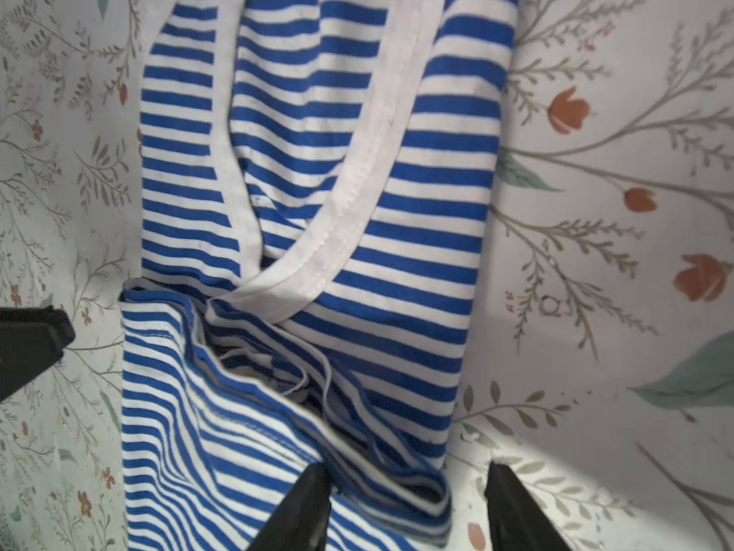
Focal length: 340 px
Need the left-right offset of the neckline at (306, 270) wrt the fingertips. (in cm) 3.6 centimeters to the left
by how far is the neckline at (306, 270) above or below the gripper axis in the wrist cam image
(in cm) 3.9 centimeters up
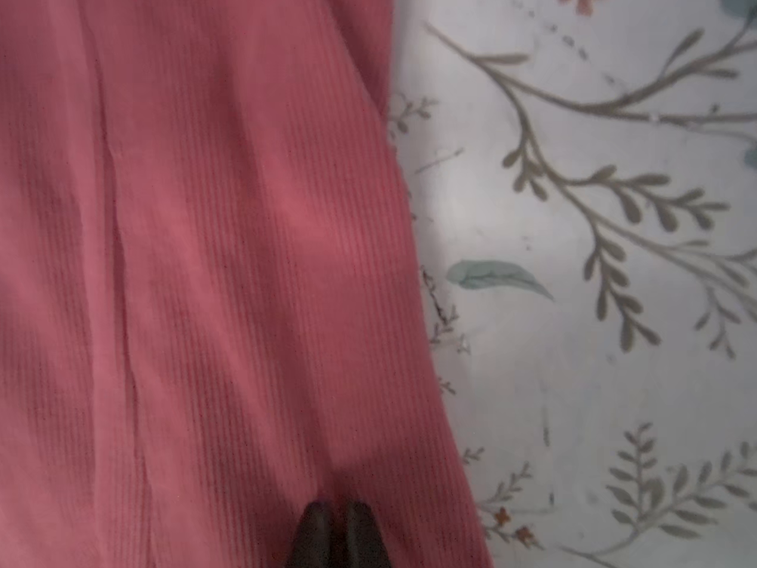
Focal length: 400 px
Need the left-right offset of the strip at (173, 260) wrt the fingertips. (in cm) 3.9 centimeters to the left
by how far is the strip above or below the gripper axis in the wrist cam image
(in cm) 5.2 centimeters up
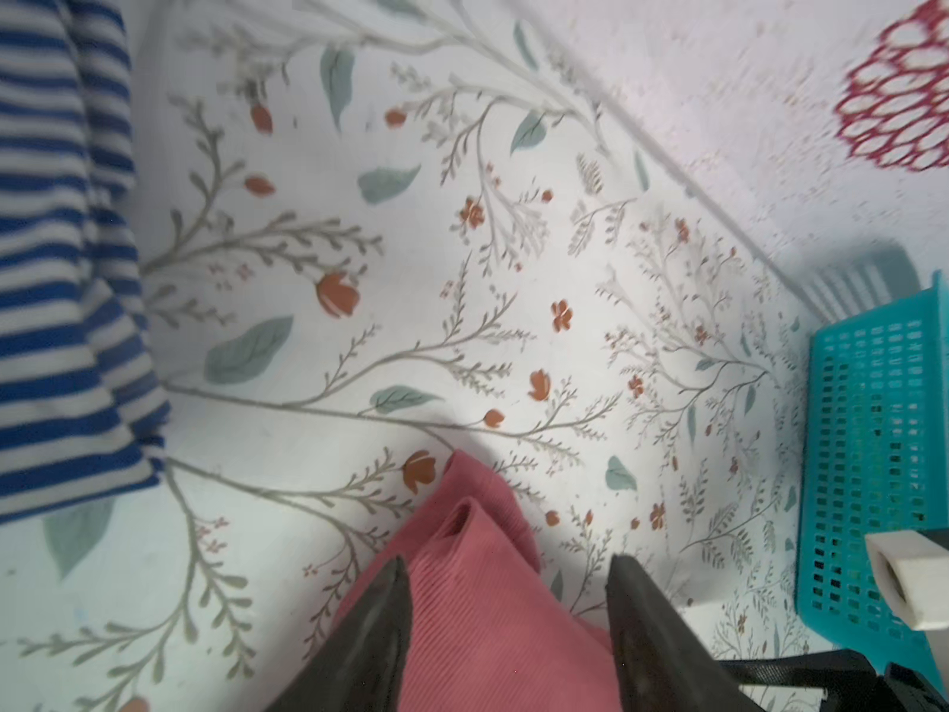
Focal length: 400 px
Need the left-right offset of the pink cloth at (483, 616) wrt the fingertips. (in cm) 0.9 centimeters to the left
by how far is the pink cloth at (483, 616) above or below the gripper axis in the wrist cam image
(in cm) 4.1 centimeters down
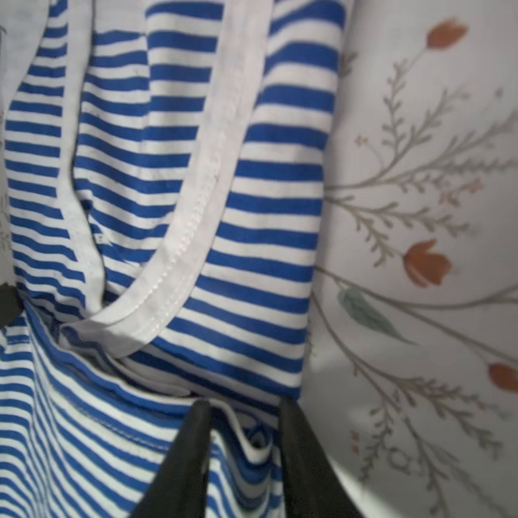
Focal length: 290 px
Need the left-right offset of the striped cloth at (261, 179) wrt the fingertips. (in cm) 0.6 centimeters to the right
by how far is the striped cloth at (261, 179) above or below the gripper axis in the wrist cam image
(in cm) 6.6 centimeters up
